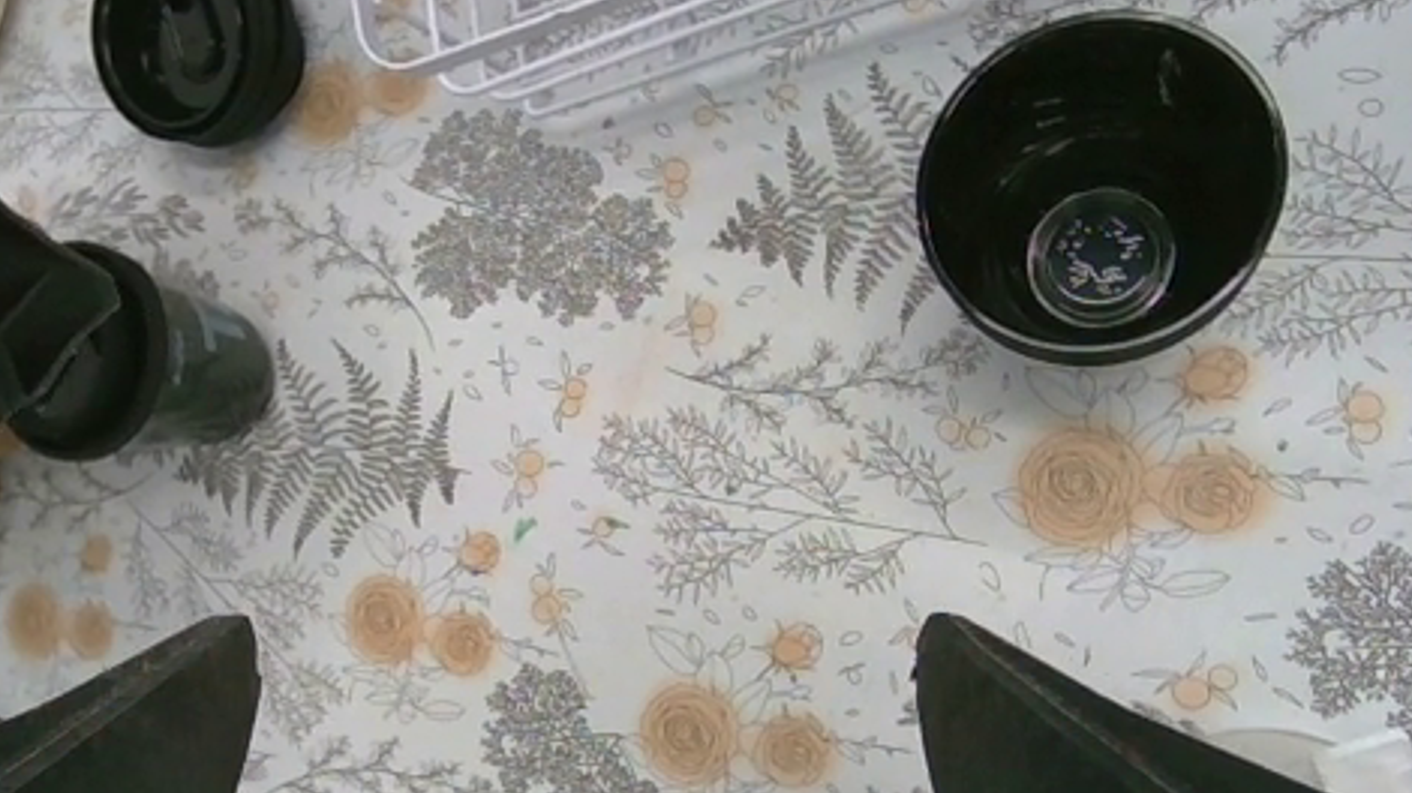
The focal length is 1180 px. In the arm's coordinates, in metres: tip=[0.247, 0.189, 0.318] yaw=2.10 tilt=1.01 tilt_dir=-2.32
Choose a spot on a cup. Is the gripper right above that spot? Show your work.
Cup: at (1104, 166)
Going straight down, the gripper lands at: (944, 601)
Gap right in the image ≈ 0.059 m
Gap up in the image ≈ 0.132 m
Image right, in the arm's axes = (cos(yaw), sin(yaw)) = (cos(2.10), sin(2.10)) = (-0.505, 0.863)
Image up, in the arm's axes = (-sin(yaw), cos(yaw)) = (-0.863, -0.505)
Move = gap right × image right + gap up × image up = 0.059 × (-0.505, 0.863) + 0.132 × (-0.863, -0.505) = (-0.144, -0.016) m
Target = tip + move = (0.247, 0.189) + (-0.144, -0.016) = (0.103, 0.173) m
Distance to move = √((-0.144)² + (-0.016)²) = 0.145 m
Lined up (within 0.02 m)? 0.145 ≥ 0.02, so no
